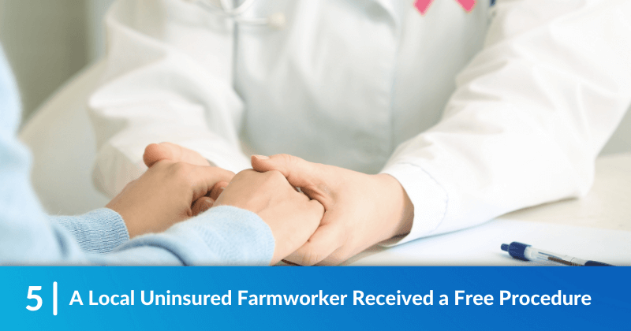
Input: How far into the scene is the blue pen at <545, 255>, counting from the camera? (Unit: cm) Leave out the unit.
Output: 55
